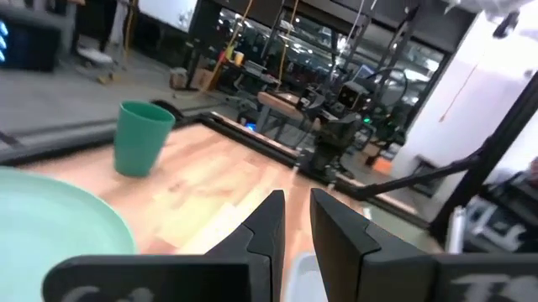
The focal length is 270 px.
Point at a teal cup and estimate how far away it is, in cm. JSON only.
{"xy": [146, 122], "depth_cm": 38.4}
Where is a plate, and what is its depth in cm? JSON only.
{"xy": [60, 225], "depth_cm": 28.0}
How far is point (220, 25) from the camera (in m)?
4.412
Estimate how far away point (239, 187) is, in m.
0.545
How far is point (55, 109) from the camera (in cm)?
235.2
